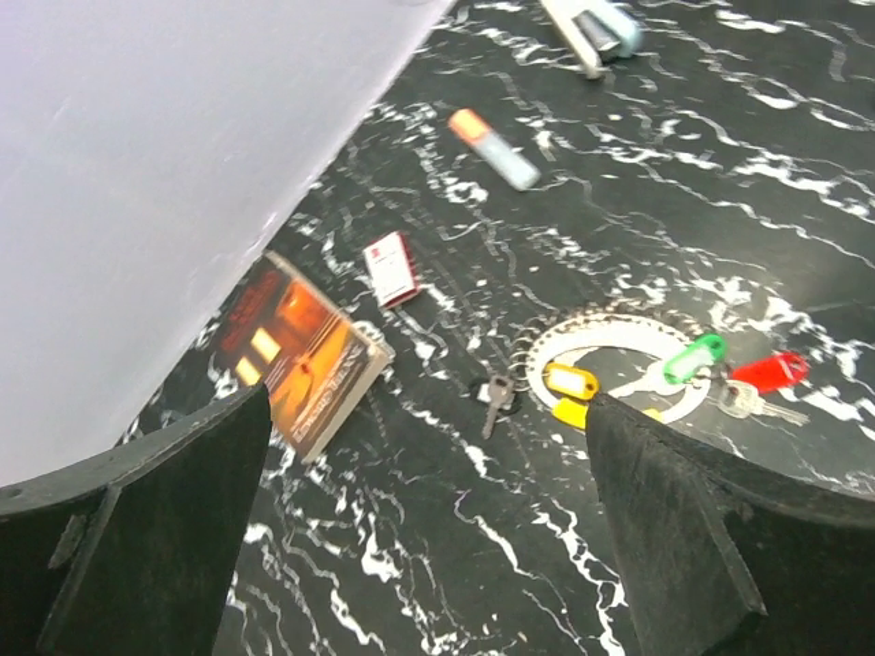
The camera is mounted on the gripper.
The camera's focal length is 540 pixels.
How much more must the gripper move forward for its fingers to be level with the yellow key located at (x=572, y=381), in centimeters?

15.8 centimeters

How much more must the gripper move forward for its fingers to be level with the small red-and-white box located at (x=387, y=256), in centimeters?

31.4 centimeters

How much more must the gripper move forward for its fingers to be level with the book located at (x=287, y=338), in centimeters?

26.3 centimeters

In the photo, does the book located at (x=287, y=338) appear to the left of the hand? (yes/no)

yes

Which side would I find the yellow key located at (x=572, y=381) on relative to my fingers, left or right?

right

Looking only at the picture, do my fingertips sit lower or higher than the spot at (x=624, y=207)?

lower

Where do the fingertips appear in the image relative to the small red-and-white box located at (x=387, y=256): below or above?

below

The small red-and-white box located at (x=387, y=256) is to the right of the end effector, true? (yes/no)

no

